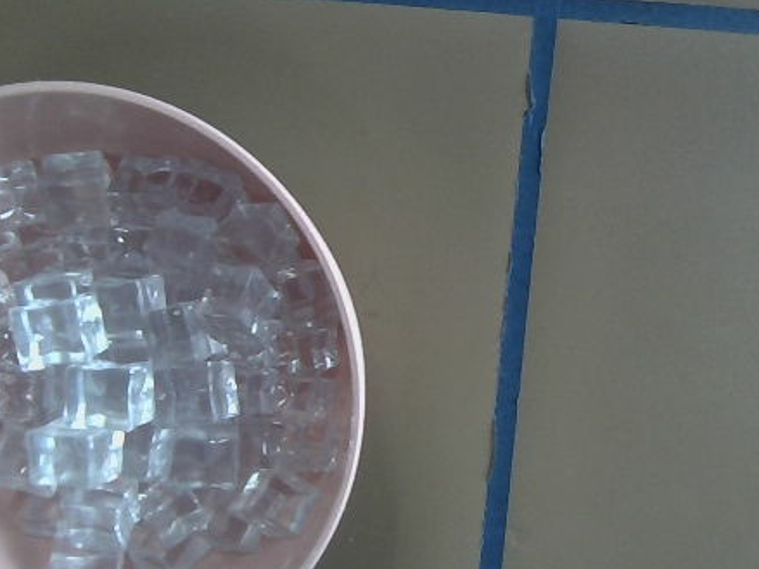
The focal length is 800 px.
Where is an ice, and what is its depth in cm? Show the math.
Position in the image: (52, 329)
Edges: (53, 301), (63, 362)
Span in the image = √((63 - 53)² + (362 - 301)²) = 62 px
Physical span ≈ 2.4 cm
Depth = focal length × physical span / span in the image = 800 × 2.4 / 62 = 31.0 cm
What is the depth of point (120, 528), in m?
0.309
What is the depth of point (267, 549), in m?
0.306
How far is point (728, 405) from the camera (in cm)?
34.3
